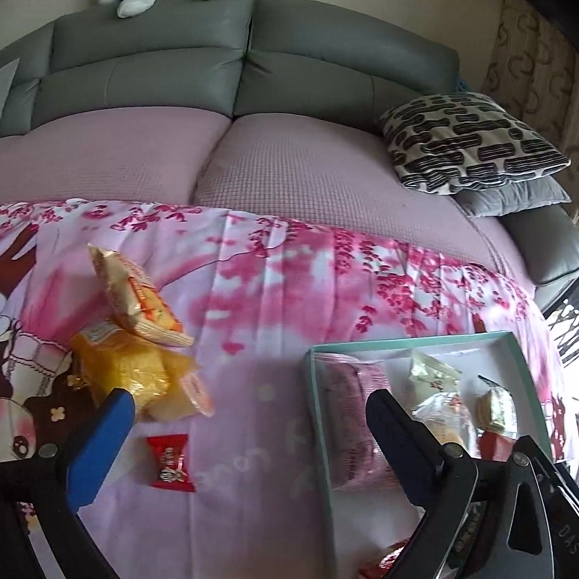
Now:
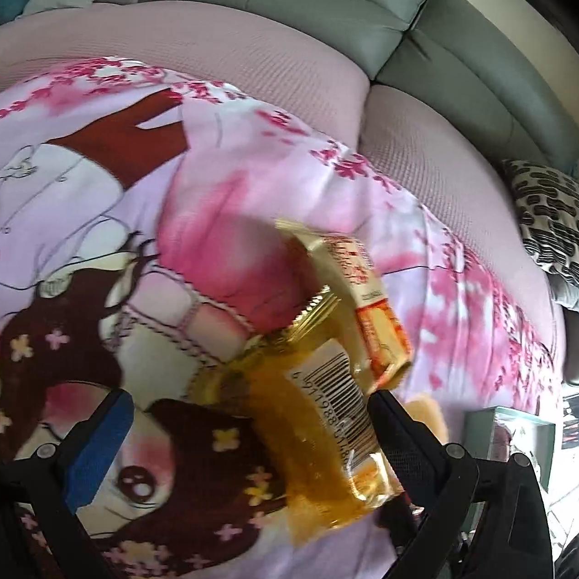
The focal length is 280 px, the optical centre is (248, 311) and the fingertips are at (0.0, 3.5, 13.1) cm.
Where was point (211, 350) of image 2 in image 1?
[48, 367]
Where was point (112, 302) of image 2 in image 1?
[5, 355]
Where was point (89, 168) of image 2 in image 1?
out of view
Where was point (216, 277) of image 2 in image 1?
[49, 328]
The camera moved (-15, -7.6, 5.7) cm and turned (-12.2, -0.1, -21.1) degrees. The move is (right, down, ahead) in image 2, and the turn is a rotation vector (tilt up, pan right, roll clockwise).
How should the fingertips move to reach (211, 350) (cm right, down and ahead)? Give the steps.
In image 1: (48, 367)
Lens distortion: too large to triangulate
Depth: about 13.2 cm
Right of the camera = (x - centre x) * depth / focal length = (211 - 248) * 13.2 / 280 = -1.7 cm
Down from the camera = (y - centre y) * depth / focal length = (350 - 311) * 13.2 / 280 = 1.8 cm
Offset = (right, down, depth) - fingertips = (-1.7, 1.8, 13.2) - (0.0, 3.5, 13.1) = (-1.7, -1.7, 0.1) cm
If I closed now, would that point be between the fingertips? maybe
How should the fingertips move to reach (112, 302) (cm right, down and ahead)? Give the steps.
In image 1: (5, 355)
Lens distortion: too large to triangulate
Depth: about 12.2 cm
Right of the camera: about -6.5 cm
Down from the camera: about -0.5 cm
Offset = (right, down, depth) - fingertips = (-6.5, -0.5, 12.2) - (0.0, 3.5, 13.1) = (-6.5, -4.0, -0.9) cm
If I closed now, would that point be between the fingertips? no
